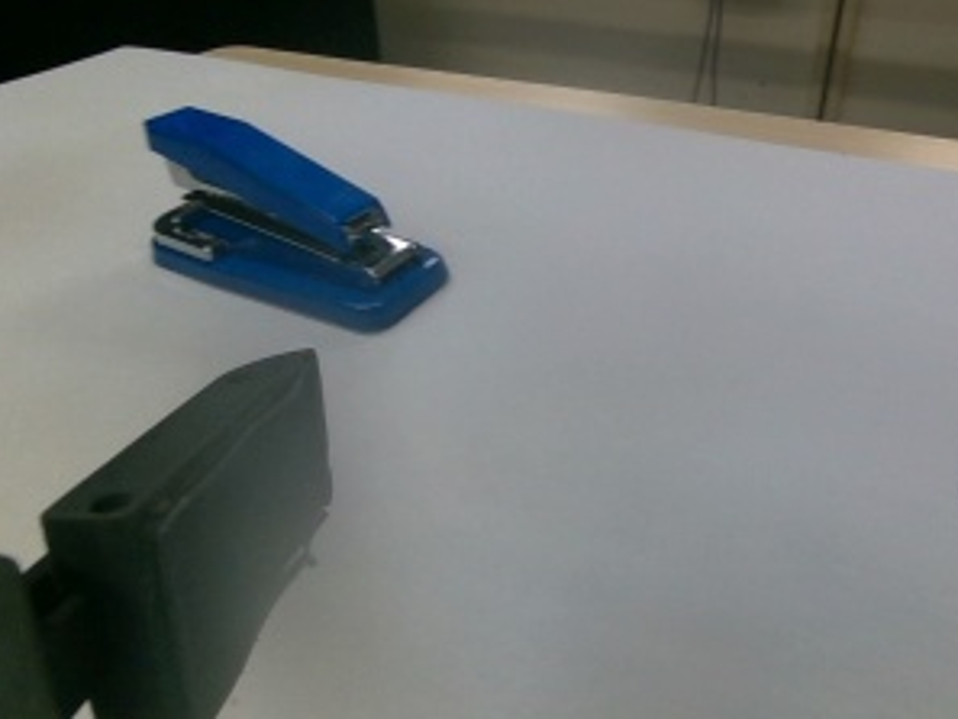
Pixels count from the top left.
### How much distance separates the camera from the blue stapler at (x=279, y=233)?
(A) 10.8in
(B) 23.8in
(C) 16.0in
A

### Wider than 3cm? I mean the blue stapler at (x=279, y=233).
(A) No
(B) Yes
B

